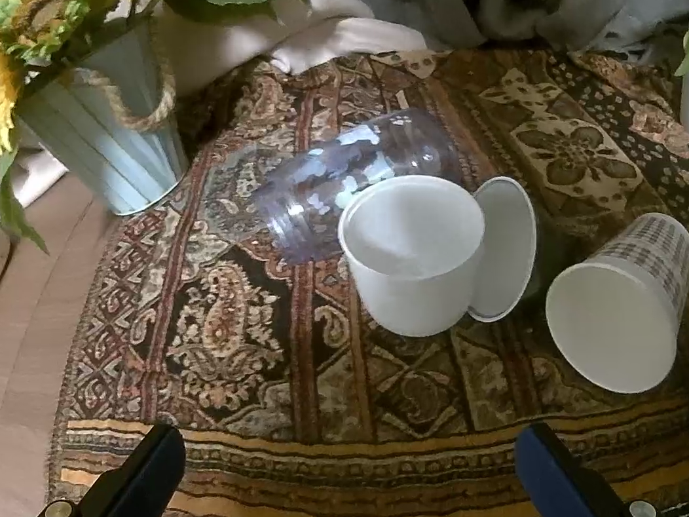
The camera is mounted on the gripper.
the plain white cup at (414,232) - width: 2.5 inches
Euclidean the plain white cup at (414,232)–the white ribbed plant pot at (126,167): 10.7 inches
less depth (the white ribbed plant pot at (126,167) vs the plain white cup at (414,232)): the plain white cup
